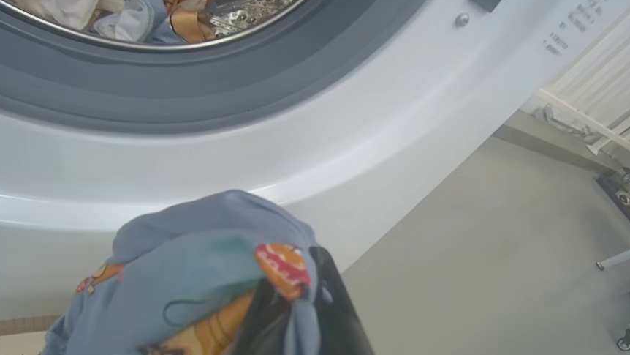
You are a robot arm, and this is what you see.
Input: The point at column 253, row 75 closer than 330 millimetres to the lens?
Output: Yes.
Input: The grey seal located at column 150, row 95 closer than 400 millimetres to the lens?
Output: Yes.
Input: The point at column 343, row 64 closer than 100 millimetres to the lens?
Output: No.
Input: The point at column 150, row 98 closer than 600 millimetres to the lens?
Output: Yes.
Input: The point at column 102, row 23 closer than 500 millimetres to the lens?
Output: Yes.
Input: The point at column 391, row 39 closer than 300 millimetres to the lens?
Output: Yes.
